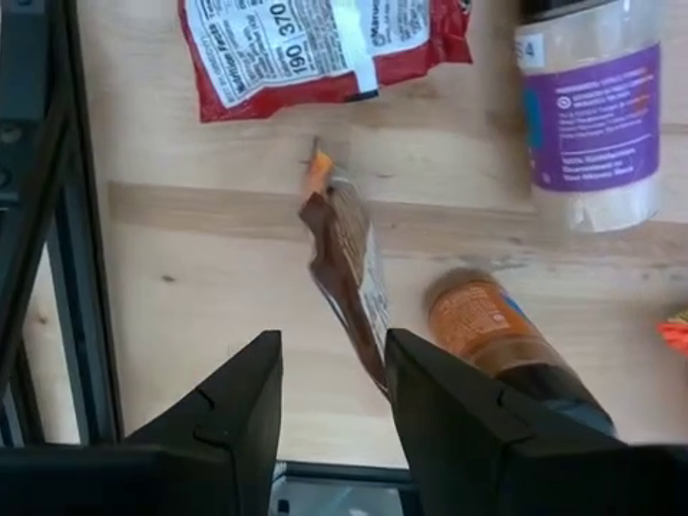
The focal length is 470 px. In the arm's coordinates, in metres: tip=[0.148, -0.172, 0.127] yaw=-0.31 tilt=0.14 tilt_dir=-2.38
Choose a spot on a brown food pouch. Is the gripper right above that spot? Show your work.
Brown food pouch: pixel (344, 273)
Where the gripper would land: (329, 281)
Error right in the image: about 0.004 m
Error up in the image: about 0.002 m
Image right, in the arm's axes = (cos(yaw), sin(yaw)) = (cos(-0.31), sin(-0.31)) = (0.952, -0.305)
Image up, in the arm's axes = (-sin(yaw), cos(yaw)) = (0.305, 0.952)
Move = error right * image right + error up * image up = 0.004 * (0.952, -0.305) + 0.002 * (0.305, 0.952) = (0.004, 0.001) m
Goal = tip + move = (0.148, -0.172) + (0.004, 0.001) = (0.152, -0.171) m
Length of the move = sqrt(0.004^2 + 0.001^2) = 0.004 m
Lined up (within 0.02 m)? 0.004 < 0.02, so yes
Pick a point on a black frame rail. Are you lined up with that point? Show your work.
Black frame rail: pixel (40, 215)
Where the gripper would land: (329, 281)
Error right in the image: about -0.117 m
Error up in the image: about -0.002 m
Image right, in the arm's axes = (cos(yaw), sin(yaw)) = (cos(-0.31), sin(-0.31)) = (0.952, -0.305)
Image up, in the arm's axes = (-sin(yaw), cos(yaw)) = (0.305, 0.952)
Move = error right * image right + error up * image up = -0.117 * (0.952, -0.305) + (-0.002) * (0.305, 0.952) = (-0.112, 0.034) m
Goal = tip + move = (0.148, -0.172) + (-0.112, 0.034) = (0.036, -0.138) m
Length of the move = sqrt((-0.112)^2 + 0.034^2) = 0.117 m
Lined up (within 0.02 m)? 0.117 >= 0.02, so no
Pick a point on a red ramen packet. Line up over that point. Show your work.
Red ramen packet: pixel (318, 52)
Where the gripper would land: (329, 281)
Error right in the image: about -0.005 m
Error up in the image: about 0.058 m
Image right, in the arm's axes = (cos(yaw), sin(yaw)) = (cos(-0.31), sin(-0.31)) = (0.952, -0.305)
Image up, in the arm's axes = (-sin(yaw), cos(yaw)) = (0.305, 0.952)
Move = error right * image right + error up * image up = -0.005 * (0.952, -0.305) + 0.058 * (0.305, 0.952) = (0.013, 0.057) m
Goal = tip + move = (0.148, -0.172) + (0.013, 0.057) = (0.161, -0.115) m
Length of the move = sqrt(0.013^2 + 0.057^2) = 0.058 m
Lined up before moving (within 0.02 m)? 0.058 >= 0.02, so no
